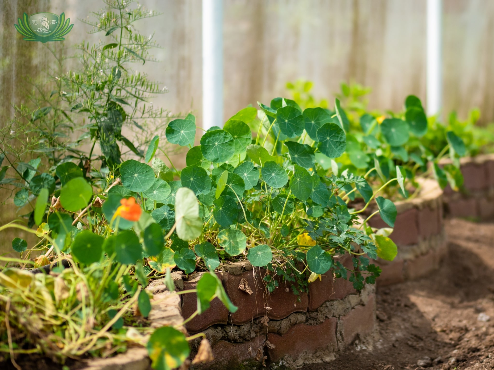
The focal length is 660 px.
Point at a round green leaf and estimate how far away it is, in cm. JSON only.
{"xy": [187, 215], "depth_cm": 131.6}
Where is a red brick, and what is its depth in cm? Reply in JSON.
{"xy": [304, 340], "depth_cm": 164.6}
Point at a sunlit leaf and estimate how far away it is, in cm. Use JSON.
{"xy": [232, 241], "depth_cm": 151.7}
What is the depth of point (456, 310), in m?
2.014
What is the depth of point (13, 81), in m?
1.730
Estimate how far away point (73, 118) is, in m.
1.842
